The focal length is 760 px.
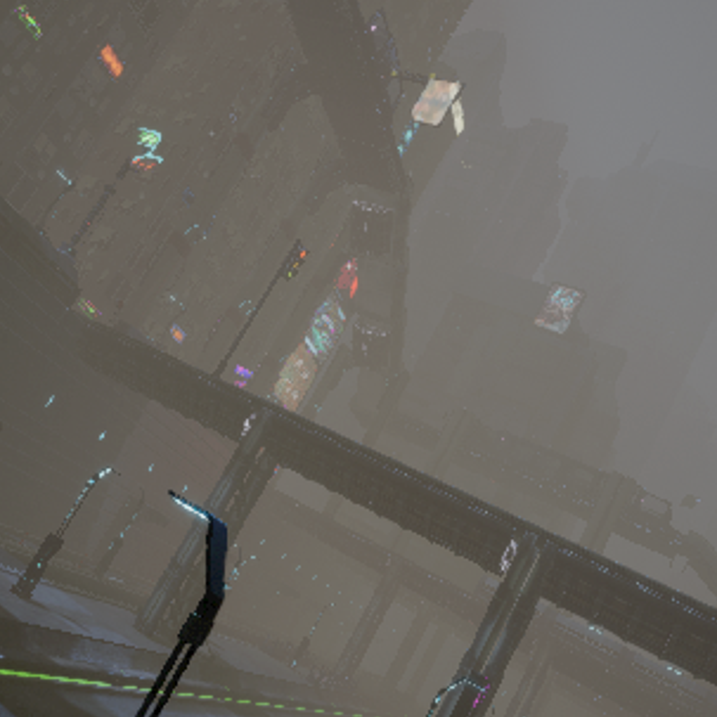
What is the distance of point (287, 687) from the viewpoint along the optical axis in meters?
47.3

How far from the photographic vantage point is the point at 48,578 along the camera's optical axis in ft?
107

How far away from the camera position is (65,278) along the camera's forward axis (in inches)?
1552

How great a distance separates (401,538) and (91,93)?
51.6 m

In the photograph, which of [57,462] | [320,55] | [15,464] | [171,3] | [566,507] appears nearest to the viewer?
[15,464]

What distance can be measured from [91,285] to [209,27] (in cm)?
2670

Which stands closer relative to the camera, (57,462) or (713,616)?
(713,616)

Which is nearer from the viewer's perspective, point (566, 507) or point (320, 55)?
point (320, 55)

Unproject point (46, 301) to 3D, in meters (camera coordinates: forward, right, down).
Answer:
(38.05, -16.53, -2.96)

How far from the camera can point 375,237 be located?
227 feet

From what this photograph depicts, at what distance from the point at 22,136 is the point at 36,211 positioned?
5794 mm

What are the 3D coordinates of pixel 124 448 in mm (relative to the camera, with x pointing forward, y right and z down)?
(48362, -15726, 6001)

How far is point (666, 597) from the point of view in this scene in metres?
30.2

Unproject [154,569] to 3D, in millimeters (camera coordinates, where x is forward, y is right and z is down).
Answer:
(56876, -16109, 16487)

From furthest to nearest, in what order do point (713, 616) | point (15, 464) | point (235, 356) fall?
point (235, 356) → point (15, 464) → point (713, 616)

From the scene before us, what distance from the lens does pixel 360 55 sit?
53.9 metres

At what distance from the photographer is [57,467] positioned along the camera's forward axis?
43.0 m

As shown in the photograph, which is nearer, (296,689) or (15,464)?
(15,464)

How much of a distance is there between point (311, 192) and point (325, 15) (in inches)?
652

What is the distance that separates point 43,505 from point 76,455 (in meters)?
3.55

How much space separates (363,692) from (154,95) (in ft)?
188

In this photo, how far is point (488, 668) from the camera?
2972cm

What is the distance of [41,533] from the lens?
44016 millimetres
